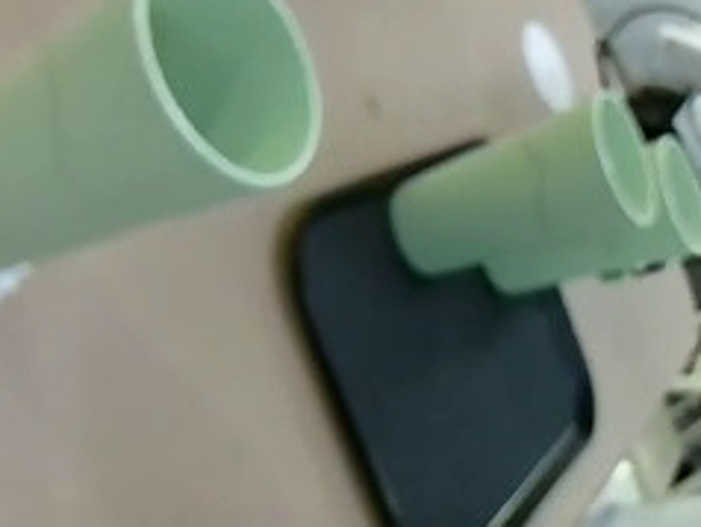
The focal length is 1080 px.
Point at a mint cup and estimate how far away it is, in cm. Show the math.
Pixel: (192, 27)
Endpoints: (36, 51), (169, 216)
Size in pixels = sqrt((169 - 36)^2 + (216 - 51)^2) = 212 px
Actual size: about 7.1 cm
Depth = focal length * actual size / size in pixels = 1080 * 7.1 / 212 = 36.2 cm
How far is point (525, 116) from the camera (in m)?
0.974
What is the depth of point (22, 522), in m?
0.404
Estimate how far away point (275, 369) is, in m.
0.570
